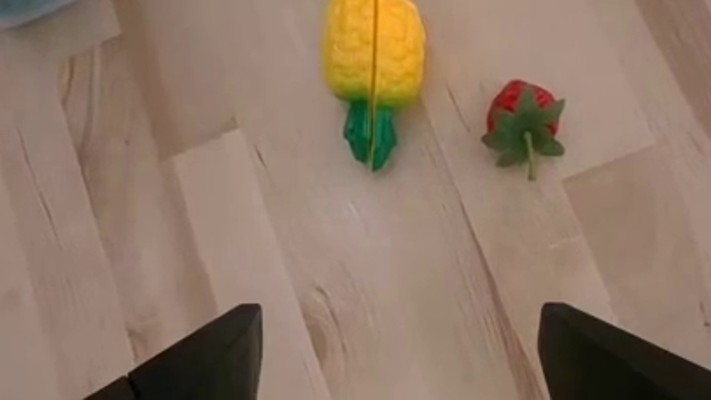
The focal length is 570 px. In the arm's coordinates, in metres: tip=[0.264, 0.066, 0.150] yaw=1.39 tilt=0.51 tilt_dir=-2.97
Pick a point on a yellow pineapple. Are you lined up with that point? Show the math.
Yellow pineapple: at (373, 53)
Where the gripper would land: (443, 307)
Offset right in the picture ≈ -0.027 m
Offset up in the picture ≈ 0.109 m
Picture right, in the arm's axes = (cos(yaw), sin(yaw)) = (cos(1.39), sin(1.39)) = (0.180, 0.984)
Picture up, in the arm's axes = (-sin(yaw), cos(yaw)) = (-0.984, 0.180)
Move = offset right × picture right + offset up × picture up = -0.027 × (0.180, 0.984) + 0.109 × (-0.984, 0.180) = (-0.112, -0.007) m
New position = tip + move = (0.264, 0.066) + (-0.112, -0.007) = (0.152, 0.059) m
Length of the move = √((-0.112)² + (-0.007)²) = 0.112 m
Lined up (within 0.02 m)? 0.112 ≥ 0.02, so no
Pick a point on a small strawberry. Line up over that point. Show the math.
Small strawberry: at (522, 118)
Where the gripper would land: (443, 307)
Offset right in the picture ≈ 0.036 m
Offset up in the picture ≈ 0.082 m
Picture right, in the arm's axes = (cos(yaw), sin(yaw)) = (cos(1.39), sin(1.39)) = (0.180, 0.984)
Picture up, in the arm's axes = (-sin(yaw), cos(yaw)) = (-0.984, 0.180)
Move = offset right × picture right + offset up × picture up = 0.036 × (0.180, 0.984) + 0.082 × (-0.984, 0.180) = (-0.074, 0.050) m
New position = tip + move = (0.264, 0.066) + (-0.074, 0.050) = (0.190, 0.116) m
Length of the move = √((-0.074)² + 0.050²) = 0.089 m
Lined up before moving (within 0.02 m)? 0.089 ≥ 0.02, so no
